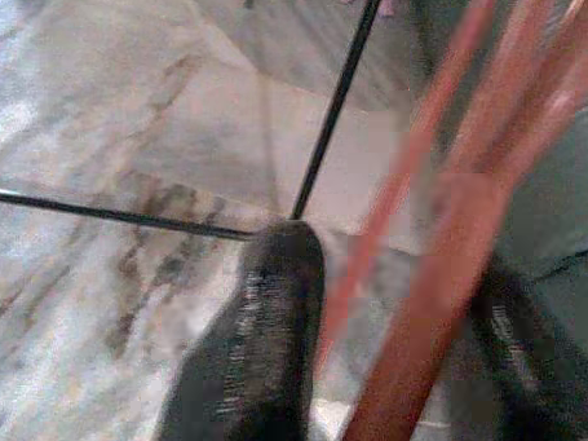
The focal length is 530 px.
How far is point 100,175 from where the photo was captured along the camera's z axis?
87.3 cm

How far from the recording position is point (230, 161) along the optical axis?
37.73 inches

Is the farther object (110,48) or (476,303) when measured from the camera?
(110,48)

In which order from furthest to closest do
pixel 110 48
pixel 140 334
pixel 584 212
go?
pixel 110 48
pixel 140 334
pixel 584 212

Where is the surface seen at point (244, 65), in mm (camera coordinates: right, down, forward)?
(-98, -314, 1076)

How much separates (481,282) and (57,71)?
1.006 m

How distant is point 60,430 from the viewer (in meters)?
0.687

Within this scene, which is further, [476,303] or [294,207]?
[294,207]

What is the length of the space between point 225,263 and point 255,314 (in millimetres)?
807

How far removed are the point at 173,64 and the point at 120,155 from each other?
0.234m

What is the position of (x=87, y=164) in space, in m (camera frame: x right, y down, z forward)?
(-0.335, -0.090, 0.875)

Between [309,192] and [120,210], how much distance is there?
30.3cm

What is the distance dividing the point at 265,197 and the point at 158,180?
7.29 inches

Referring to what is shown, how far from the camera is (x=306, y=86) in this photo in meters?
1.102

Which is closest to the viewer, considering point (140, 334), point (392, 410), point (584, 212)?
point (392, 410)

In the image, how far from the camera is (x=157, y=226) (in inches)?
33.62

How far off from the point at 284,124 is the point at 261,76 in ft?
0.396

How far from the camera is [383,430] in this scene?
6.6 centimetres

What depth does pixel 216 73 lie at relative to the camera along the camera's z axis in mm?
1044

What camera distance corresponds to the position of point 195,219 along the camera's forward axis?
0.885m

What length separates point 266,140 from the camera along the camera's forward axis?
3.293 feet

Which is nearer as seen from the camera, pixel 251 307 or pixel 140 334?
pixel 251 307

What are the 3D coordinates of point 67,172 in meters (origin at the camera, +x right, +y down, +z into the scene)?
(-0.359, -0.076, 0.859)
